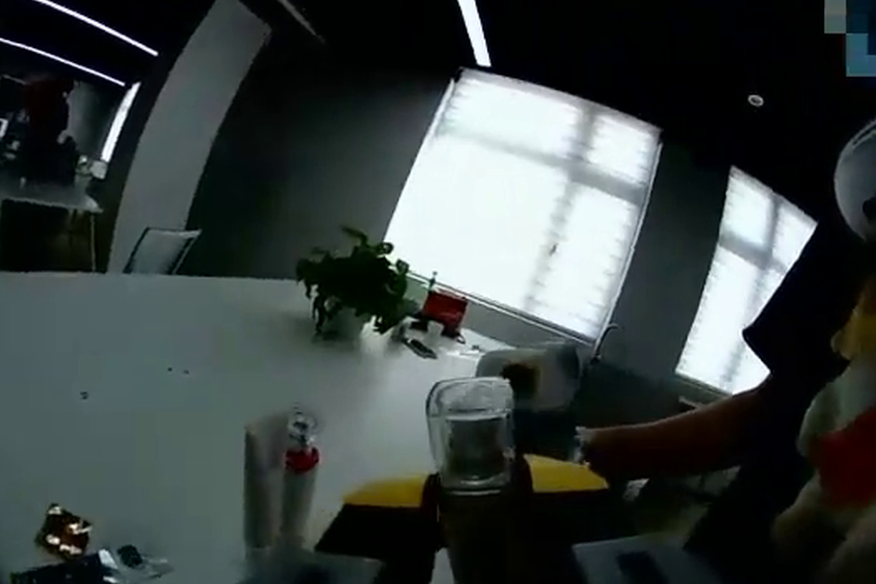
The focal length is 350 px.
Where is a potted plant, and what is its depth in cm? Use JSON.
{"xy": [357, 286], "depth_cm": 103.4}
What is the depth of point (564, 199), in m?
2.484
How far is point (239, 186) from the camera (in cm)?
280.0
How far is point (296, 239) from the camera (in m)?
2.770
